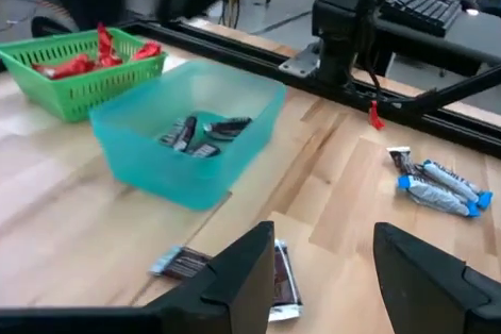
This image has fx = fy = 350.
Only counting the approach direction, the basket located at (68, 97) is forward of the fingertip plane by twenty-seven centimetres.
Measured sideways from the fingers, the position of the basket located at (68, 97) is twenty-five centimetres to the left.
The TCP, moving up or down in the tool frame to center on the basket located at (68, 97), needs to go one centimetre up.
